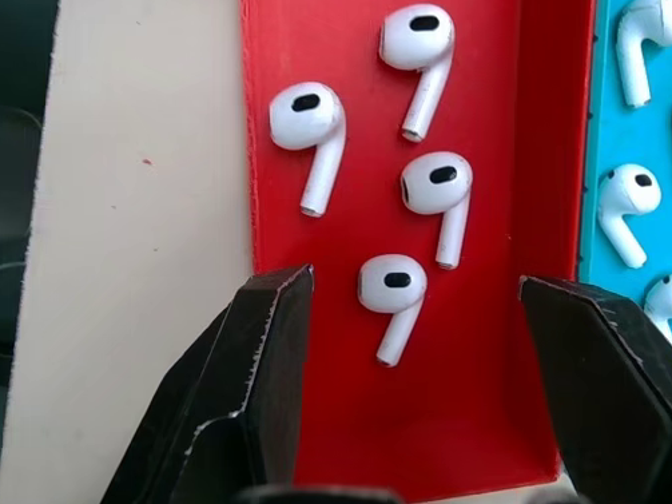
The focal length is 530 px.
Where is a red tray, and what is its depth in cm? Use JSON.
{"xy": [450, 423], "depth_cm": 15.1}
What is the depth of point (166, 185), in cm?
12.9
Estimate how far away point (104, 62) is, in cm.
12.2
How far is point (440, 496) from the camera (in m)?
0.125
